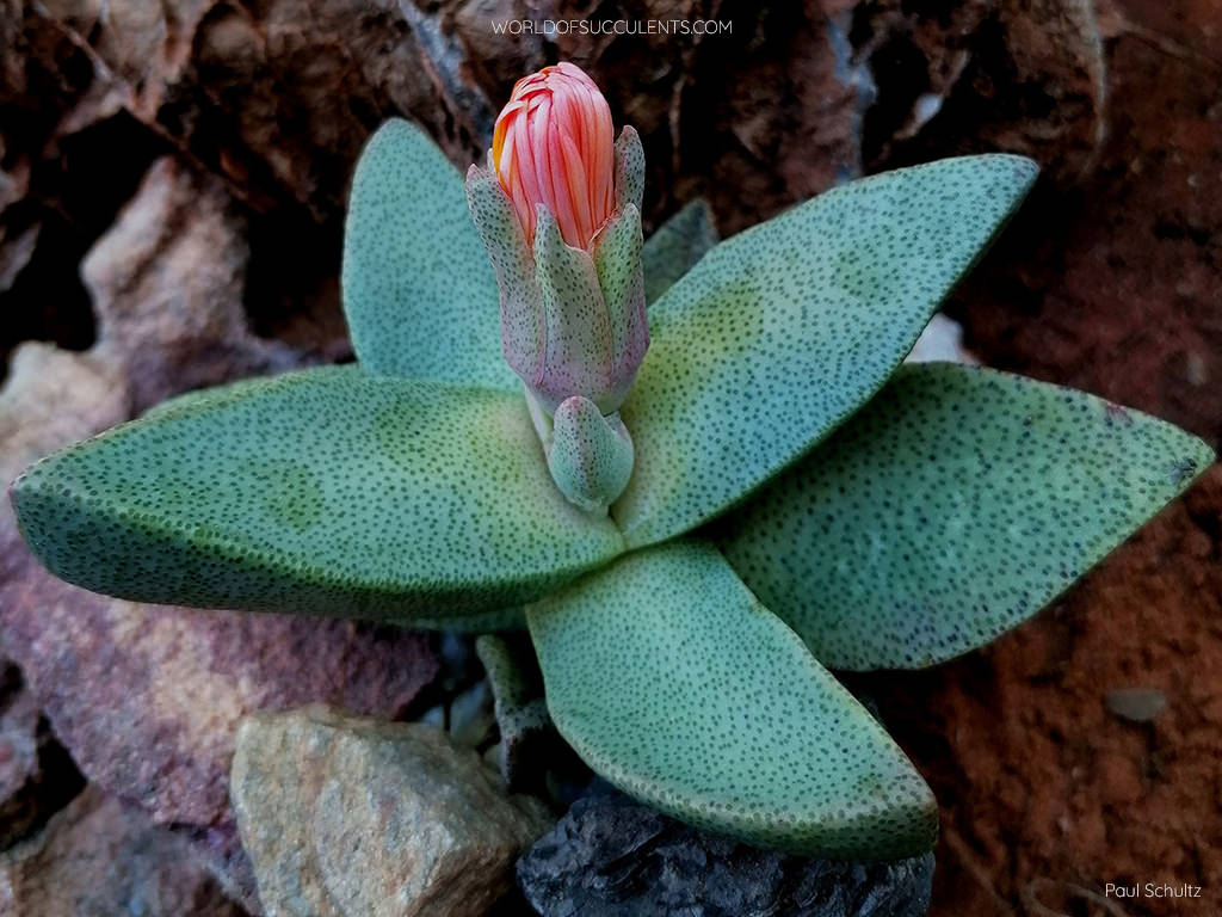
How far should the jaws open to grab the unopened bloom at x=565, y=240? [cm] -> roughly 1.2 centimetres
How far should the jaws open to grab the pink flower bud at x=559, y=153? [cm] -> roughly 0.9 centimetres
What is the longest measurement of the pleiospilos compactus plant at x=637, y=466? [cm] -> It's about 9.2 centimetres long.
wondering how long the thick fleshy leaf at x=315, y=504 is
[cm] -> Around 4.7 centimetres long.
